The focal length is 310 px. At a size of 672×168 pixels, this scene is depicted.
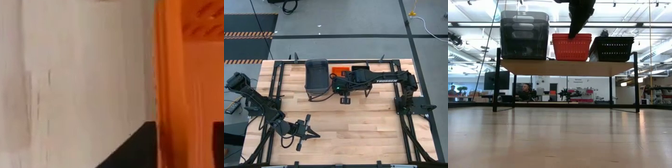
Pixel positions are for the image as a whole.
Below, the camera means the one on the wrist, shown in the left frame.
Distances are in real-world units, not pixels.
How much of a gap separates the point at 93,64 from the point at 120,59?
0.089ft

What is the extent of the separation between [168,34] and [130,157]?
0.043m

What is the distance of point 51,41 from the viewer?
30.7 cm

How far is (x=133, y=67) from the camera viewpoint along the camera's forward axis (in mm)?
317

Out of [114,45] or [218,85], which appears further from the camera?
[114,45]

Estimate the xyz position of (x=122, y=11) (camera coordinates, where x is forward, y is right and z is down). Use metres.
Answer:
(0.316, 0.012, -0.074)

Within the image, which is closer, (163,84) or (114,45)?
(163,84)

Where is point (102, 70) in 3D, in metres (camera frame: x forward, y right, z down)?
(0.313, -0.008, -0.013)

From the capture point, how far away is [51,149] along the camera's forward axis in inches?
12.11

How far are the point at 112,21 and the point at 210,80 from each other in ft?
0.543

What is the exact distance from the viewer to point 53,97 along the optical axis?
0.307 m

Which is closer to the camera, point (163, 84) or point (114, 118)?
point (163, 84)

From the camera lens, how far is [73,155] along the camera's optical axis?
311mm

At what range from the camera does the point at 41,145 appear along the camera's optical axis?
306 mm

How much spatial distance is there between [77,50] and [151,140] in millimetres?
231

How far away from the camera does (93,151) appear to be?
0.313 m

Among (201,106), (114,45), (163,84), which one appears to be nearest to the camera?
(163,84)

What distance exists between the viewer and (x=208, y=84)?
16.9 centimetres

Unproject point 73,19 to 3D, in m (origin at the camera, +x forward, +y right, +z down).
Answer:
(0.309, -0.036, -0.062)

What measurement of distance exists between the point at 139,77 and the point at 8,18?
0.134 meters

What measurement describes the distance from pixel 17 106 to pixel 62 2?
10.6 centimetres

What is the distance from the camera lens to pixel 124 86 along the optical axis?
31.6cm

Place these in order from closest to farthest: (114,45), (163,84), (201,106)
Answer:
(163,84), (201,106), (114,45)
